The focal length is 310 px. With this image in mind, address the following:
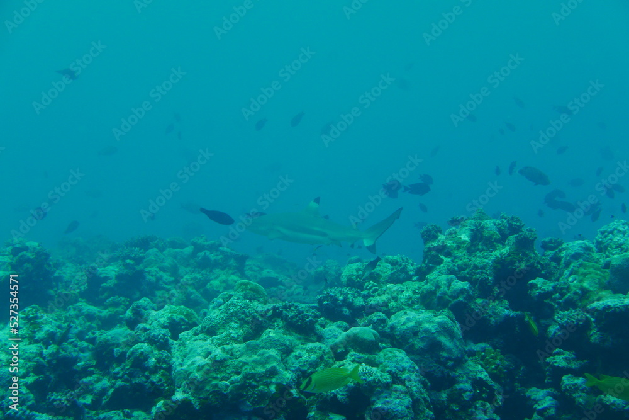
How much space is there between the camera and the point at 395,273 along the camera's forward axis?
8516 mm

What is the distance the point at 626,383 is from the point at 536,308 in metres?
2.21

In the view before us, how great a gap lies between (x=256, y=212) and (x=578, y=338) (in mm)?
9670

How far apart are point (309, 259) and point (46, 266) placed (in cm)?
2964

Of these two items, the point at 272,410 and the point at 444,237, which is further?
the point at 444,237

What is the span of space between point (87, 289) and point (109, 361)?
602 centimetres

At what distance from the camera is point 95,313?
892cm

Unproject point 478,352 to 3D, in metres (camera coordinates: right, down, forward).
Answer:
(2.64, 2.29, 5.03)

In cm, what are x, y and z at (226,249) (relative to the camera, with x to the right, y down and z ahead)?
(-418, 186, 1490)

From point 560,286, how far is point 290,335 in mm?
4870

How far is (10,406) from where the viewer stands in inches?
166

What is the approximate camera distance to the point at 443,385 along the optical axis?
4234mm

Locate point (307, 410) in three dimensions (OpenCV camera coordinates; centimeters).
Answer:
(-8, 222, 347)

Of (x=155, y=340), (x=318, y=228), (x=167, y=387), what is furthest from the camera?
(x=318, y=228)

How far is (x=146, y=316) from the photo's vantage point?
263 inches

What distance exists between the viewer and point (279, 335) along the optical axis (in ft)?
14.2

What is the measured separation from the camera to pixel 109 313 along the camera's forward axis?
9.12 meters

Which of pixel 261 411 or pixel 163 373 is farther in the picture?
pixel 163 373

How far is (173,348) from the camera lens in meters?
4.91

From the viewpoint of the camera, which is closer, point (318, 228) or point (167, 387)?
point (167, 387)

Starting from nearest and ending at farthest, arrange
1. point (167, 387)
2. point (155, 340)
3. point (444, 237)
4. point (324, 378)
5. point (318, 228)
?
point (324, 378) < point (167, 387) < point (155, 340) < point (444, 237) < point (318, 228)

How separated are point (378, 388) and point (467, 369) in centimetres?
170

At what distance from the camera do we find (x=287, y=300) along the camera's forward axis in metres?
11.2
